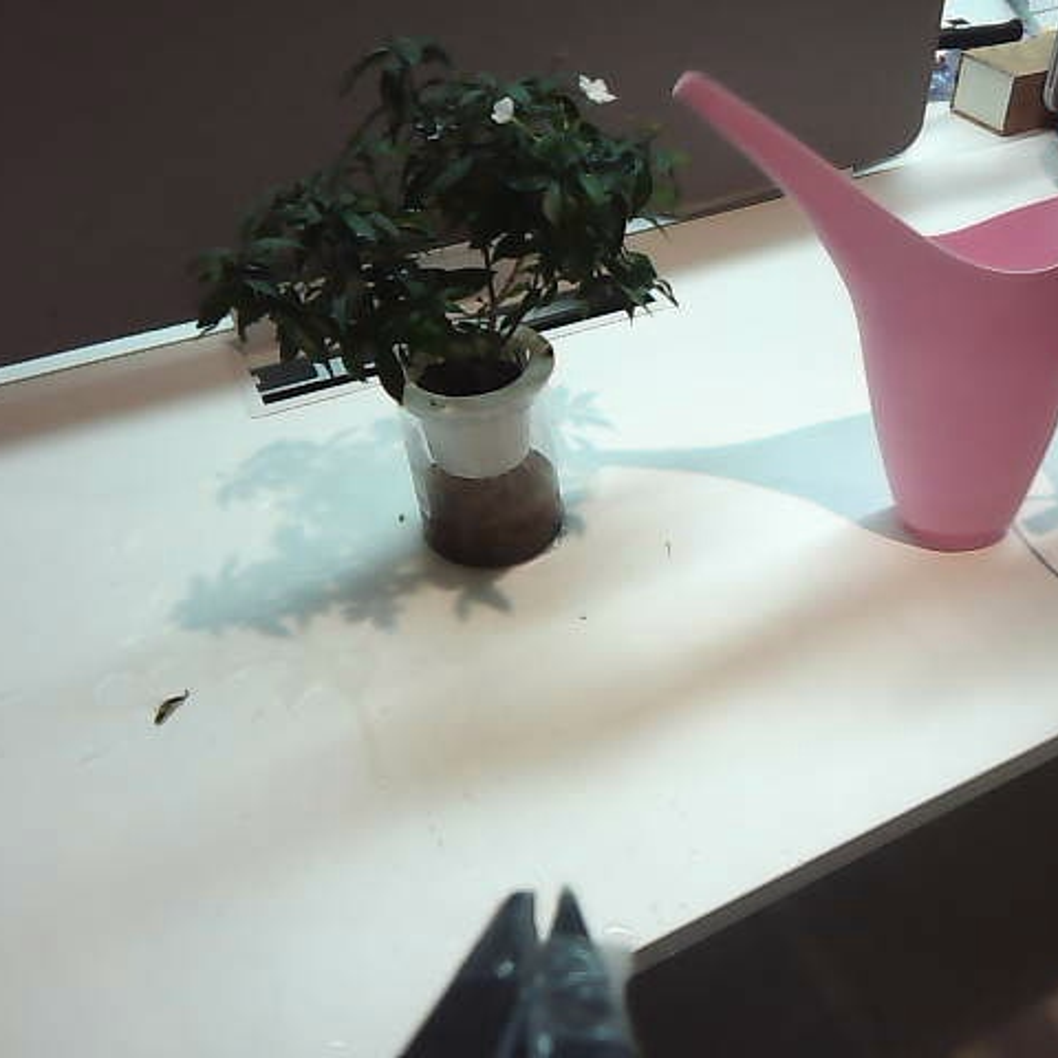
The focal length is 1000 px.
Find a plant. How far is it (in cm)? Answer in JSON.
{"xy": [497, 166], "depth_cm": 49.2}
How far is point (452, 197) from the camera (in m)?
0.512
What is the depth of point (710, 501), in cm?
75.1
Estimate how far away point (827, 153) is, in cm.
113.7
